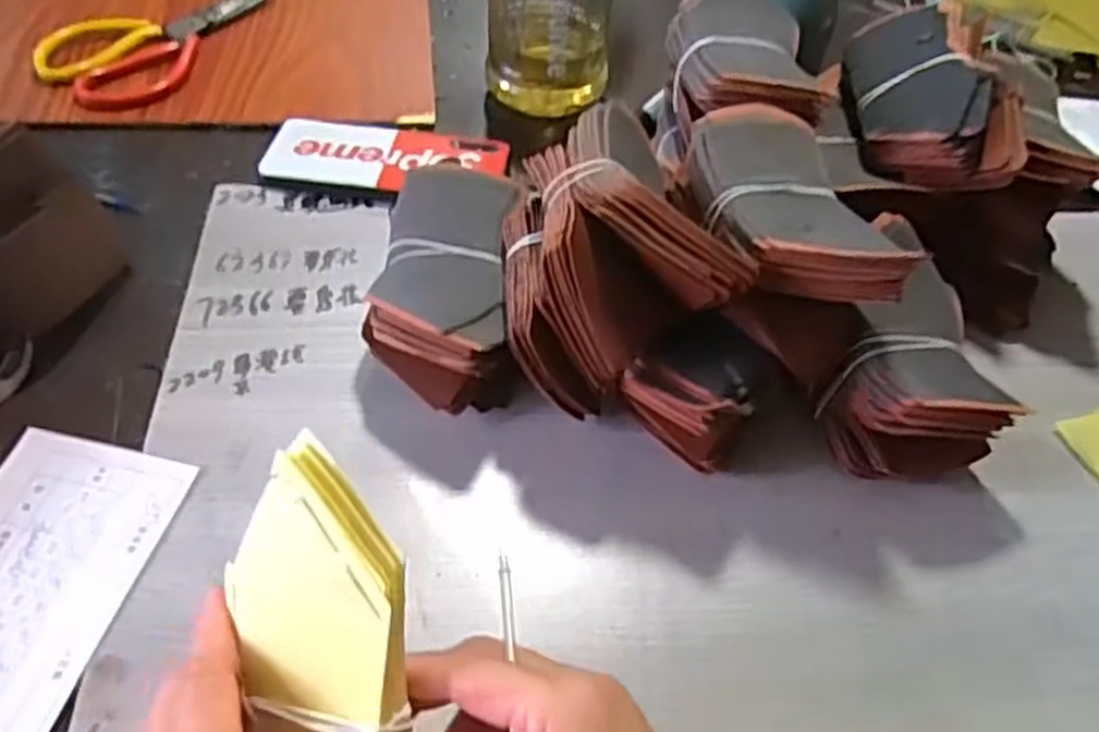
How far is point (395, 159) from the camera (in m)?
0.599
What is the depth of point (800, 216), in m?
0.412
